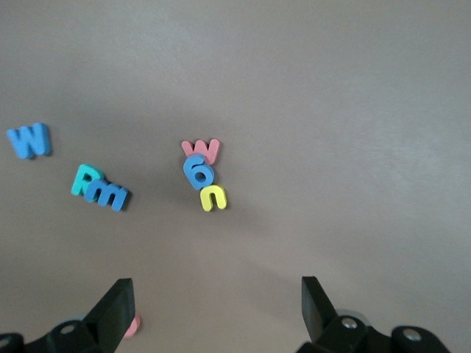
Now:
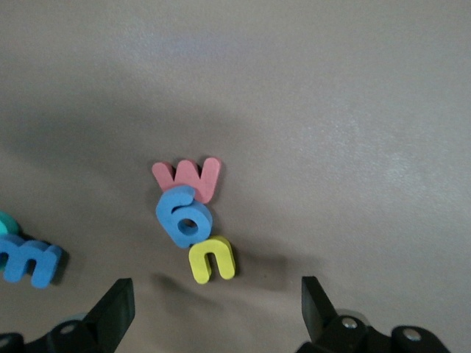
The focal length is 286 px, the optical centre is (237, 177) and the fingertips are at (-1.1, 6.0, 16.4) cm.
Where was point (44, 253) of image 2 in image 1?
[119, 190]
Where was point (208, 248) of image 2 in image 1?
[211, 190]
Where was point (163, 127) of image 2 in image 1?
[187, 121]
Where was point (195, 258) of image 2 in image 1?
[203, 196]
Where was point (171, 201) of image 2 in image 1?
[191, 161]
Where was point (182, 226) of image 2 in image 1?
[197, 176]
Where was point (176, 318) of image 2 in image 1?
[191, 232]
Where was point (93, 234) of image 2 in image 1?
[146, 181]
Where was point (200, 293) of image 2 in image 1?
[206, 217]
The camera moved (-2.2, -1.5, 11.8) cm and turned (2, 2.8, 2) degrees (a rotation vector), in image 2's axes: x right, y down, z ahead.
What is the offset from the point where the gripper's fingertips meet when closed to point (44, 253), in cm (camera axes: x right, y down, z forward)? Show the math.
Match in image 1: (119, 190)
Lens distortion: small
Corrected for the turn = (119, 190) rotated by (-2, -2.8, -2) degrees = (103, 205)
Shift in x = 103 - 44 = 59 px
Pixels from centre = 103 - 237 = -134 px
Depth = (focal length × move right - pixels from centre × move ahead) / shift = (286 × (-2.2) - (-134) × 11.8) / 59 = (-629.2 - (-1581.2)) / 59 = 952 / 59 = 16.1 cm
Right of the camera = (x - centre x) × depth / focal length = (44 - 237) × 16.1 / 286 = -10.9 cm
Down from the camera = (y - centre y) × depth / focal length = (253 - 177) × 16.1 / 286 = 4.3 cm
Offset = (right, down, depth) - fingertips = (-10.9, 4.3, 16.1) - (-1.1, 6.0, 16.4) = (-9.8, -1.7, -0.3) cm
Would the fingertips close on that exact spot? no
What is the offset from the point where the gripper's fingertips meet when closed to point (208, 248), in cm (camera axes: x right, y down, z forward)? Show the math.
Match in image 1: (211, 190)
Lens distortion: small
Corrected for the turn = (211, 190) rotated by (-2, -2.8, -2) degrees = (197, 201)
Shift in y = 201 - 248 = -47 px
Pixels from centre = 201 - 177 = 24 px
Depth = (focal length × move down - pixels from centre × move ahead) / shift = (286 × (-1.5) - 24 × 11.8) / (-47) = (-429 - 283.2) / (-47) = -712.2 / (-47) = 15.2 cm
Right of the camera = (x - centre x) × depth / focal length = (208 - 237) × 15.2 / 286 = -1.5 cm
Down from the camera = (y - centre y) × depth / focal length = (248 - 177) × 15.2 / 286 = 3.8 cm
Offset = (right, down, depth) - fingertips = (-1.5, 3.8, 15.2) - (-1.1, 6.0, 16.4) = (-0.4, -2.2, -1.2) cm
Would the fingertips close on that exact spot? no
